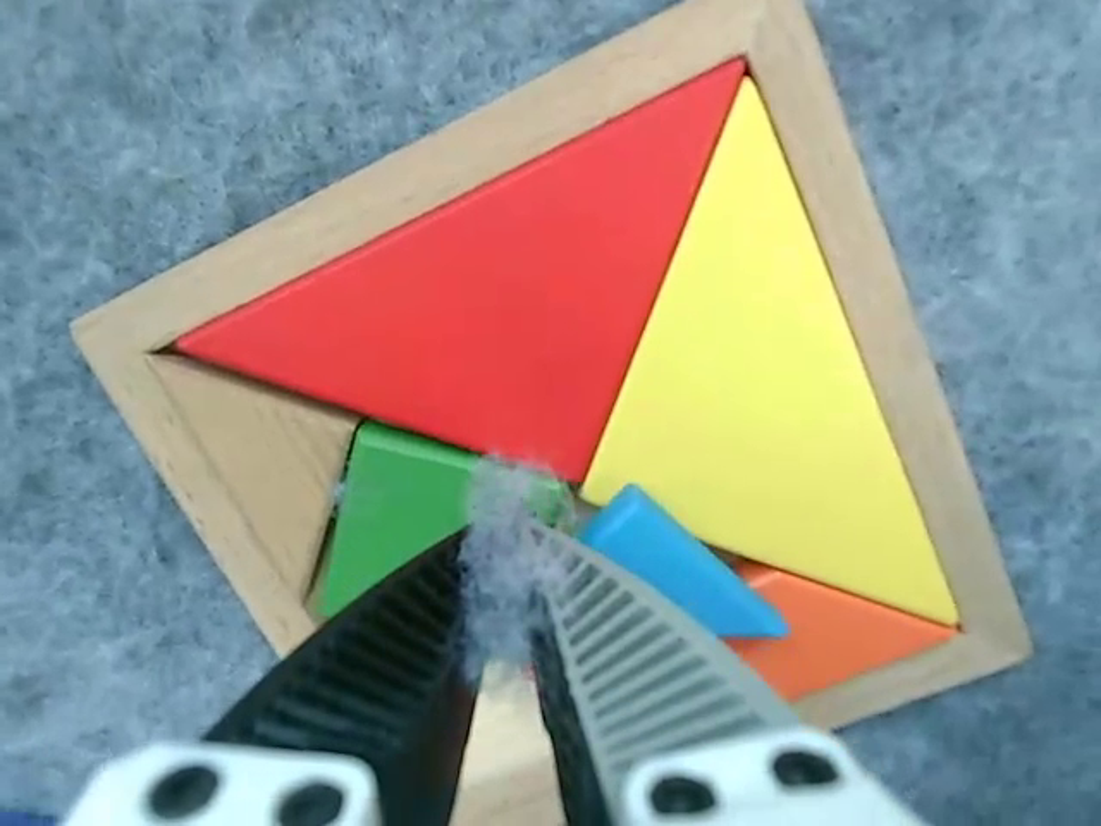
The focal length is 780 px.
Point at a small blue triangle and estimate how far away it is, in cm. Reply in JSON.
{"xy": [673, 561], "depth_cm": 11.9}
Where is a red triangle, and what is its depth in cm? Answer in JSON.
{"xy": [484, 310], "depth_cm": 11.8}
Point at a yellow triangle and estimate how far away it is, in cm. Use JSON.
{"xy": [756, 396], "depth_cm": 12.1}
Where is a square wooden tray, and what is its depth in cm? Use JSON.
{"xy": [243, 449], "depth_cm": 12.6}
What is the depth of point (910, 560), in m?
0.13
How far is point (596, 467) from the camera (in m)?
0.12
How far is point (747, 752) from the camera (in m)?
0.07
